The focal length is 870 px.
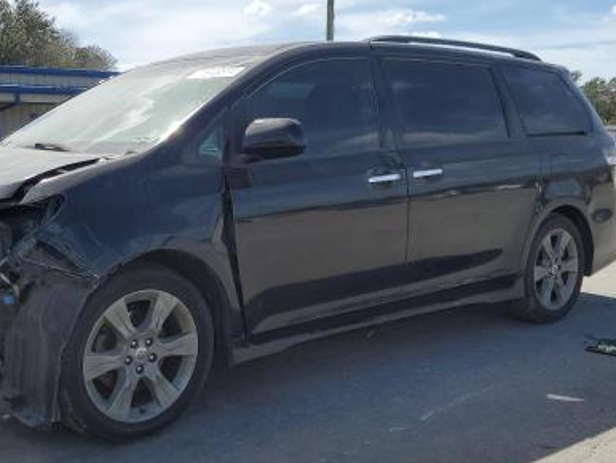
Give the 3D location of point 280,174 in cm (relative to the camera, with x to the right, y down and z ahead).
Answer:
(-14, -29, 445)

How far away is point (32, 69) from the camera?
28389 millimetres

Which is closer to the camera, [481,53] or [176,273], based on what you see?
[176,273]

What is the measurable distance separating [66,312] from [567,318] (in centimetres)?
420

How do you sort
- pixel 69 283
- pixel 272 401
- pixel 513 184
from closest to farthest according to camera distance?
pixel 69 283 → pixel 272 401 → pixel 513 184

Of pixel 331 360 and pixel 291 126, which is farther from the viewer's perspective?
pixel 331 360

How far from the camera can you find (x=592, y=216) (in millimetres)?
6602

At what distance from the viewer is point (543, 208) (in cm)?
610

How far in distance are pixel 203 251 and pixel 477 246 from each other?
221cm

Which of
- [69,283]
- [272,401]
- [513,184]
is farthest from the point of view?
[513,184]

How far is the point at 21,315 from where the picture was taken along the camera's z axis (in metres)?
3.70

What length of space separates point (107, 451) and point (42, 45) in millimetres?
54450

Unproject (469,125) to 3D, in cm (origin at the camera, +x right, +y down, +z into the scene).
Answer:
(104, -68, 563)

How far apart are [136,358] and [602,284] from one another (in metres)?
5.36

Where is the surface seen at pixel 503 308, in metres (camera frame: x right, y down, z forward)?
(1.39, 0.55, 6.23)

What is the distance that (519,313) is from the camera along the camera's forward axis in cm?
628

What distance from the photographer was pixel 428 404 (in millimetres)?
4612

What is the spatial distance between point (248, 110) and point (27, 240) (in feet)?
4.40

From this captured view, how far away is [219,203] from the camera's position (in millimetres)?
4182

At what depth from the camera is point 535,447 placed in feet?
13.2

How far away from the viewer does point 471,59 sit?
582 cm

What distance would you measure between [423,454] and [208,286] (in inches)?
50.3
